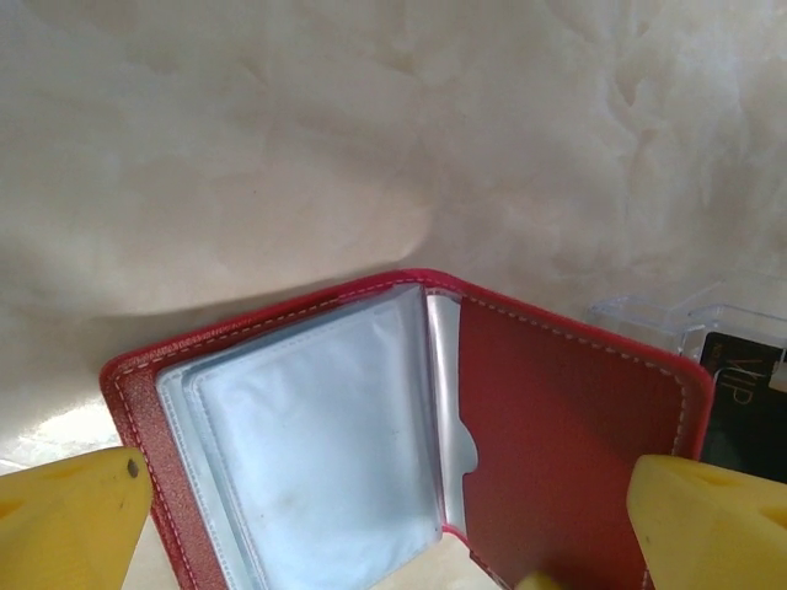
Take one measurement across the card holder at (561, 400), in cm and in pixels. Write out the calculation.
Real size ≈ 12.5 cm
Edges: (120, 430), (704, 428)
Size in the image = √((704 - 120)² + (430 - 428)²) = 584 px
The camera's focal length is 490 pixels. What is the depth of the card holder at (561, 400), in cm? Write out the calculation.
Distance from the camera = focal length × real size / size in the image = 490 × 12.5 / 584 = 10.5 cm
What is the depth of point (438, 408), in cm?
15.5
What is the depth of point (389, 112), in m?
0.123
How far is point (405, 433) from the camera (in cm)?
15.2
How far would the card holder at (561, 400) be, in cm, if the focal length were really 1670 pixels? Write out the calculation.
Distance from the camera = focal length × real size / size in the image = 1670 × 12.5 / 584 = 35.7 cm
